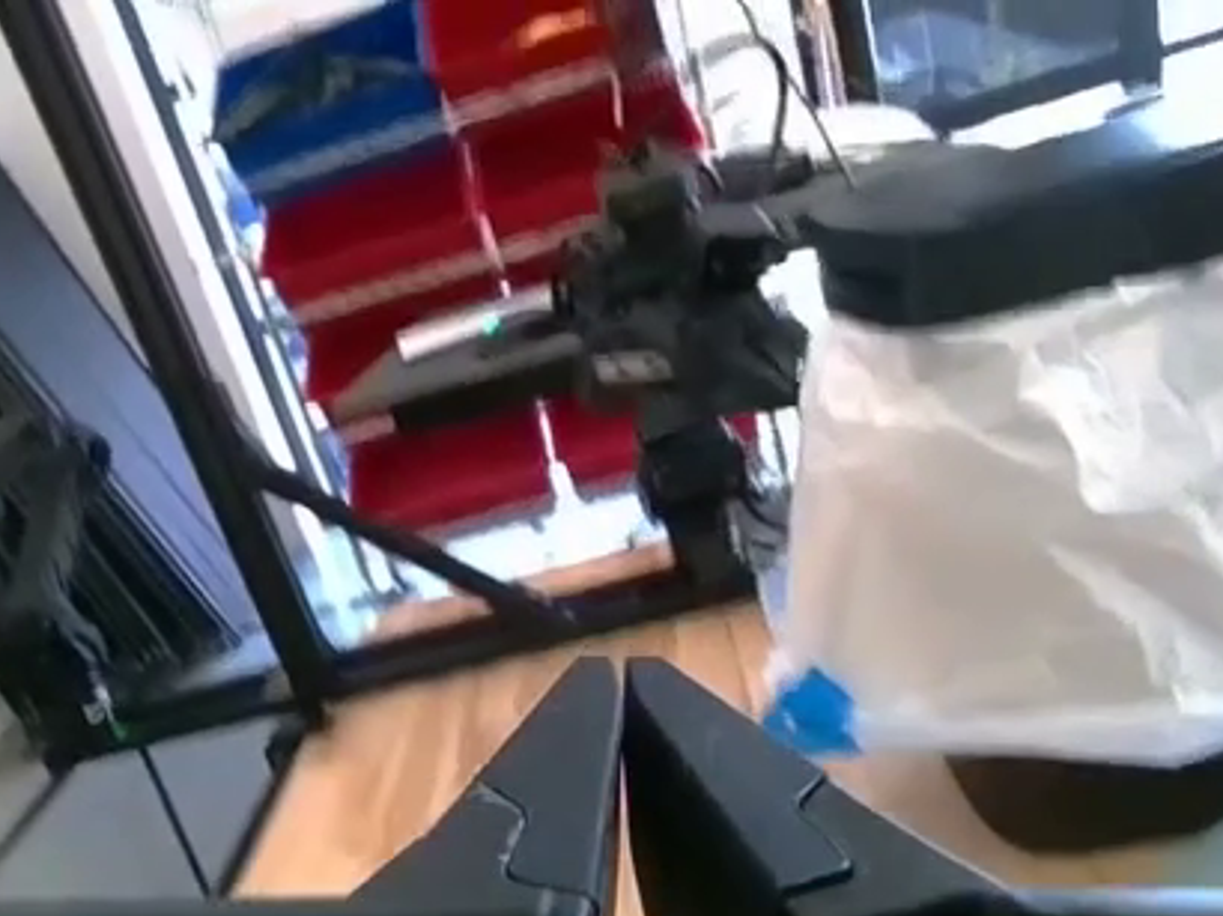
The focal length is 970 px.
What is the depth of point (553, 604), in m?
0.82
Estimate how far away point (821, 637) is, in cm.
43.5
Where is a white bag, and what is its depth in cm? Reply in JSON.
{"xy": [1143, 517], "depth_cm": 33.4}
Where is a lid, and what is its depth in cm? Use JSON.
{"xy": [970, 234], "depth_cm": 34.1}
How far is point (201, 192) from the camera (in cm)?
296.1
